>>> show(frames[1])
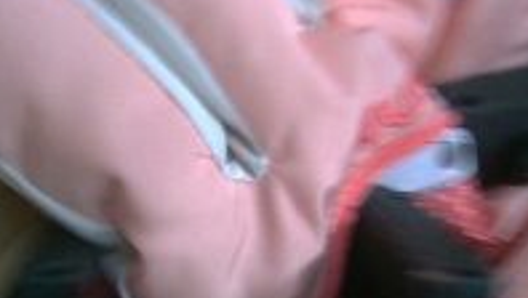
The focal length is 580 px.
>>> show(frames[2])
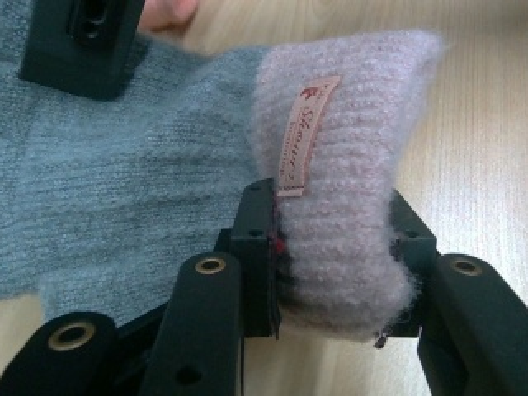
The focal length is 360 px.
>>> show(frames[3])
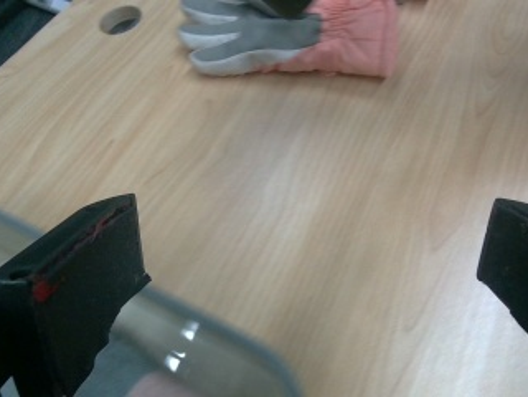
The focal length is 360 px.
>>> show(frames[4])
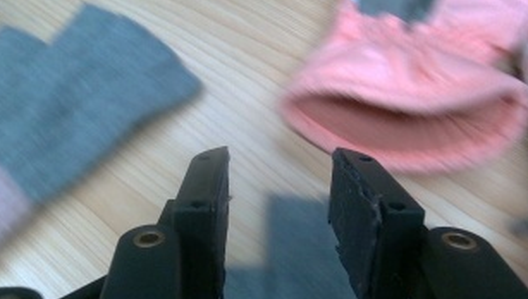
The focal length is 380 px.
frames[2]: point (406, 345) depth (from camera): 13.5 centimetres
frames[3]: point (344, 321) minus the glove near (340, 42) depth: -6.9 centimetres
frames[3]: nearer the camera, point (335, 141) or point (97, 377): point (97, 377)
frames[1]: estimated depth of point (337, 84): 8.2 centimetres
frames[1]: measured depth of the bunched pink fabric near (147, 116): 7.3 centimetres
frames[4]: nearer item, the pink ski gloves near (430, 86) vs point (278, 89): the pink ski gloves near (430, 86)
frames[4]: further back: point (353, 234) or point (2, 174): point (2, 174)
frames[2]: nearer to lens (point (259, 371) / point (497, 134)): point (259, 371)
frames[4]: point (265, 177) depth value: 18.3 centimetres
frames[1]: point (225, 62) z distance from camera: 7.7 centimetres
